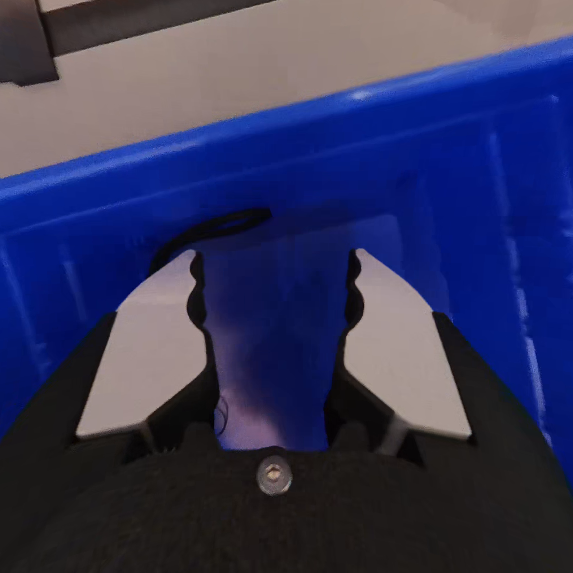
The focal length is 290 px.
Determine whether pixel [494, 139] or pixel [433, 92] is closer to the camera.
pixel [433, 92]
Camera-to-pixel [564, 87] range?
93mm
Which object has the greater depth, pixel [512, 95] or pixel [104, 128]?
pixel [104, 128]
Report the depth value at pixel [464, 414].
65mm
